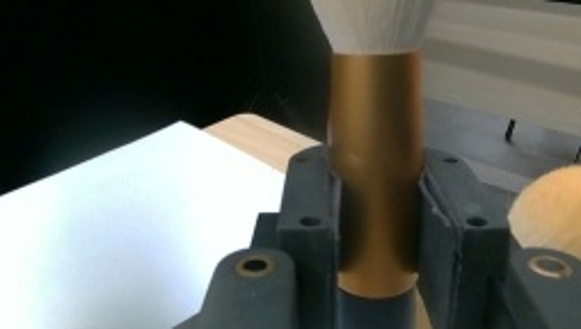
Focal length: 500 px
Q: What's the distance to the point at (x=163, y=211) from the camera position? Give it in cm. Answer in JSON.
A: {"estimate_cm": 50}
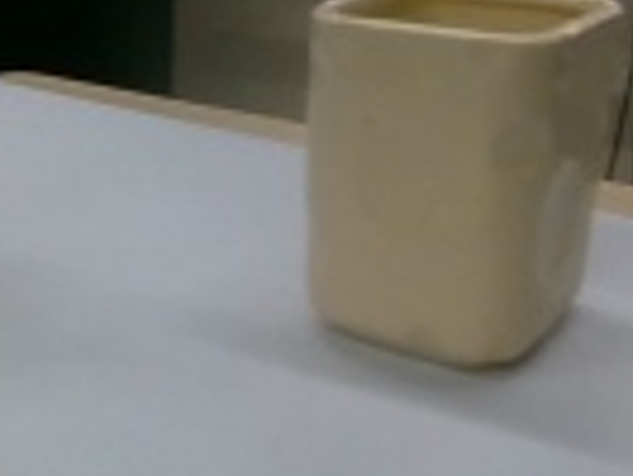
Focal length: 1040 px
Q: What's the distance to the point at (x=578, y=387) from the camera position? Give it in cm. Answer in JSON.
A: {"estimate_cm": 33}
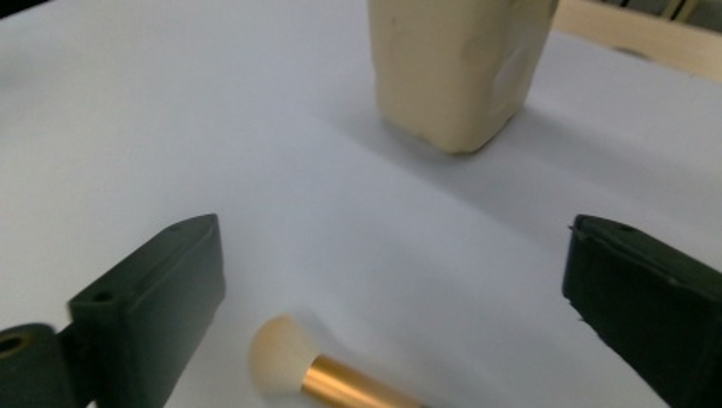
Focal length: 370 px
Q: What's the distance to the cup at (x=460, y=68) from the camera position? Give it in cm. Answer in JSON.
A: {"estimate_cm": 18}
